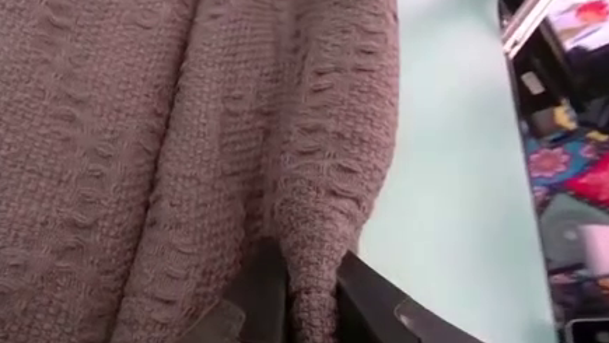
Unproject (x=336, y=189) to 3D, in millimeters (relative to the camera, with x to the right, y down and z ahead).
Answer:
(6, 4, 92)

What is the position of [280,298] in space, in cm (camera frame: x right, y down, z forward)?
(-0.4, 2.1, 7.4)

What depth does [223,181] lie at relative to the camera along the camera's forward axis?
0.372 ft

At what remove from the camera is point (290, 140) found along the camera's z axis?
10.2 cm

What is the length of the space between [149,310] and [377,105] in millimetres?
70

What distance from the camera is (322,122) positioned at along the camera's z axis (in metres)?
0.099

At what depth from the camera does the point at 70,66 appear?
113 mm

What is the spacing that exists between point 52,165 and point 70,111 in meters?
0.015

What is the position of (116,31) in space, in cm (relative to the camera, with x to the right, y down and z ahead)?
(-5.3, -4.0, 12.5)

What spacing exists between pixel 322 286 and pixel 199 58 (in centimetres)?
7.8

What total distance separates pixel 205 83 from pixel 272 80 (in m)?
0.019

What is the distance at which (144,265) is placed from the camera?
0.349 feet

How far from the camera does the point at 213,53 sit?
128 millimetres

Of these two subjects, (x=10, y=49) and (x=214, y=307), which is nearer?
(x=214, y=307)

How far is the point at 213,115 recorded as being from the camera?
0.394 feet

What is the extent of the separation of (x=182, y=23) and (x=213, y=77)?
0.093 ft

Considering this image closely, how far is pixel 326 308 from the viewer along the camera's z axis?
0.261ft

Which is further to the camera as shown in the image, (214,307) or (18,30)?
(18,30)

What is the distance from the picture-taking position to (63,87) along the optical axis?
11.0 centimetres

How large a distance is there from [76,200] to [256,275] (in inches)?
2.10
